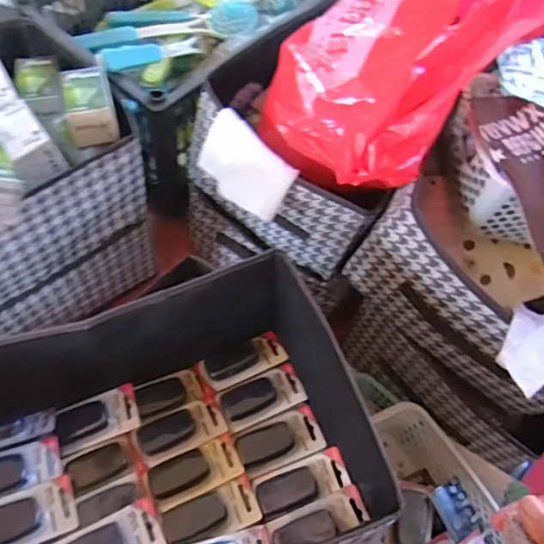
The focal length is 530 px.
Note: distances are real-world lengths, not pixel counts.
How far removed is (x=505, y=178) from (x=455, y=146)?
0.382 feet

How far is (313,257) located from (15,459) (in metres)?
0.430

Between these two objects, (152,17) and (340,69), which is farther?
(152,17)

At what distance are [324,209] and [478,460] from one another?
0.409 meters

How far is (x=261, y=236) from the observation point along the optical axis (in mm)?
765

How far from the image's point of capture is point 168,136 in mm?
858

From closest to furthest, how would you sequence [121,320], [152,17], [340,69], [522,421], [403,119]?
[403,119] < [121,320] < [340,69] < [522,421] < [152,17]

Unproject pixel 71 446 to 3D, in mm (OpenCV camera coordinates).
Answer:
(-230, 198, 592)

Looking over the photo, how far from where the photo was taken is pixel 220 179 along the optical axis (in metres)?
0.647

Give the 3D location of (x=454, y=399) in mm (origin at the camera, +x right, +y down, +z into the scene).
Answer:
(229, 161, 669)

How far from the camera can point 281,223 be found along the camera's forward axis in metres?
0.707

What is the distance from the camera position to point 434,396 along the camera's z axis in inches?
27.65

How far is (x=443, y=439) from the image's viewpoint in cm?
66.9

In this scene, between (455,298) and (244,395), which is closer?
(455,298)

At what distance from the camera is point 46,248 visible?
630 millimetres

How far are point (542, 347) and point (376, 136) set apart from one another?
254 mm

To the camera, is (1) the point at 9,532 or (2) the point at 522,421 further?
(2) the point at 522,421

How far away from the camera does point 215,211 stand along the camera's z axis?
815 millimetres

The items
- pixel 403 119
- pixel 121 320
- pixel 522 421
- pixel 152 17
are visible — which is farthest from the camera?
pixel 152 17

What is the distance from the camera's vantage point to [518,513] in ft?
1.096

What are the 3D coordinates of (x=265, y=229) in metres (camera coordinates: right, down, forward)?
(-0.011, -0.060, 0.749)

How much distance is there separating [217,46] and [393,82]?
51.4cm

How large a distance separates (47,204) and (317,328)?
1.077 ft
